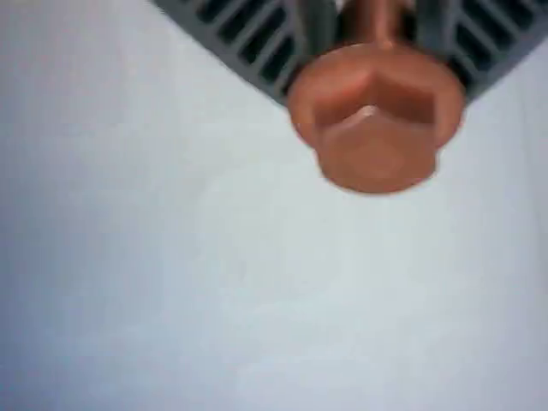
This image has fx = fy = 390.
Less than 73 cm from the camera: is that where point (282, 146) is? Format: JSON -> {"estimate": true}
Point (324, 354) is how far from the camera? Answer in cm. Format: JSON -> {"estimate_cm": 30.0}
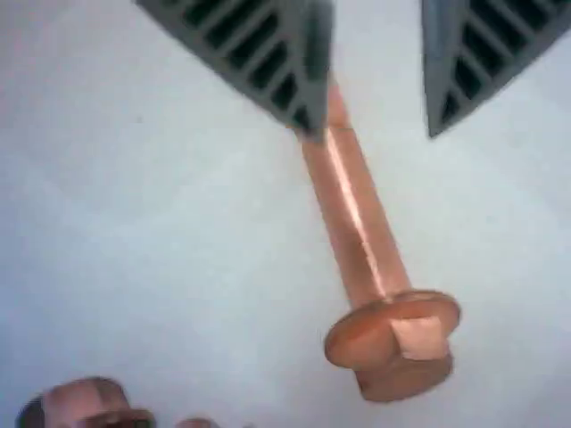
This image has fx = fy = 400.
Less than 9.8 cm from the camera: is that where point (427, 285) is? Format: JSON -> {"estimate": false}
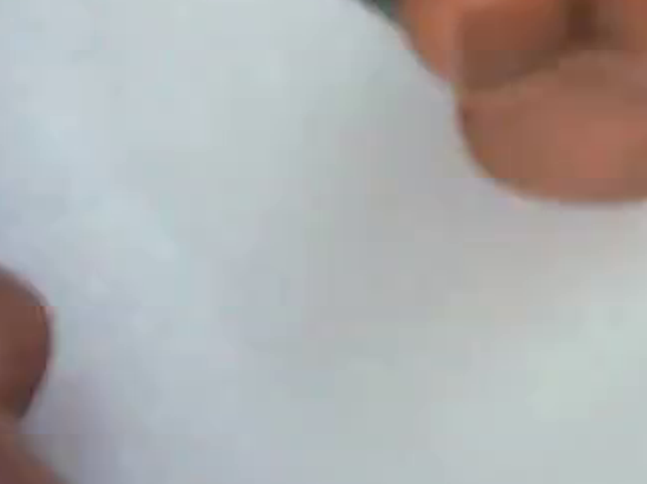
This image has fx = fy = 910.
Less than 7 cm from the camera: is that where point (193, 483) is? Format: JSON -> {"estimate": false}
